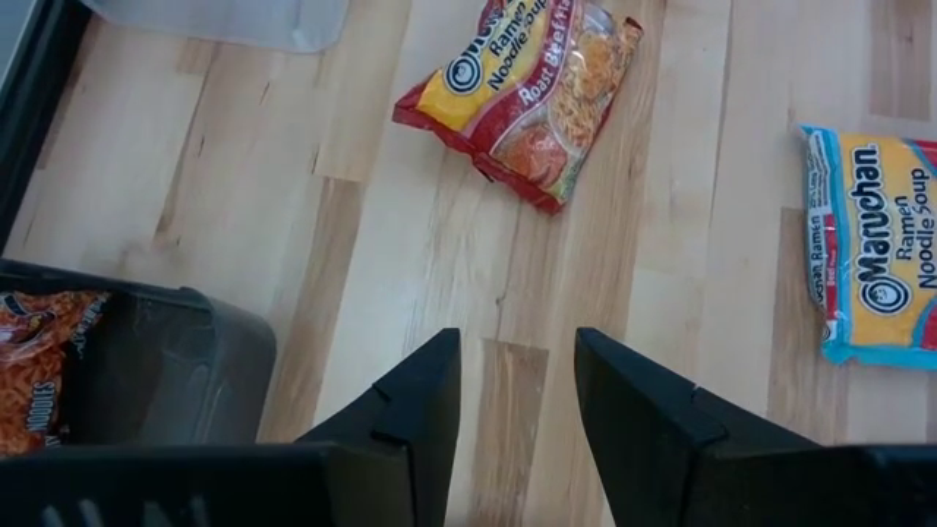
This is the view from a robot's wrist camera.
Along the tool axis, the blue-edged yellow packet at pixel 870,173 sits beyond the tool tip by one hundred seventy-eight millimetres.
The up/down move of the end effector in its own frame that lines it up with the blue-edged yellow packet at pixel 870,173 is fifteen millimetres up.
For pointing at the red-yellow packet at pixel 513,104, the required shift in the wrist image is up.
